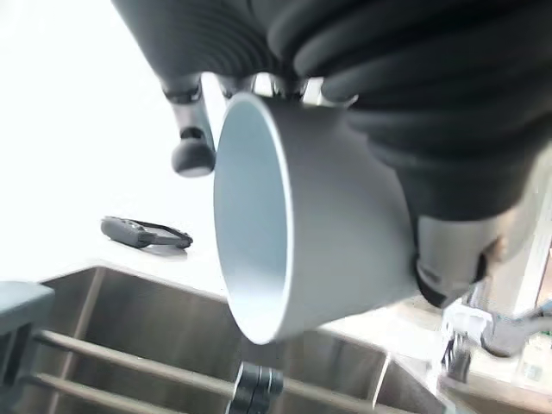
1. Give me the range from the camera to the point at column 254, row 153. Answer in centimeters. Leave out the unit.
12.7
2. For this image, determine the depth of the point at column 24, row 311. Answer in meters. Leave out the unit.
0.143
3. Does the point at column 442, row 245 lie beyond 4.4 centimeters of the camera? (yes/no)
yes
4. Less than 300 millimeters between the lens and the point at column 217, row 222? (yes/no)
yes
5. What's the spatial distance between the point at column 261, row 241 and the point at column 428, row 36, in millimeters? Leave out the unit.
114
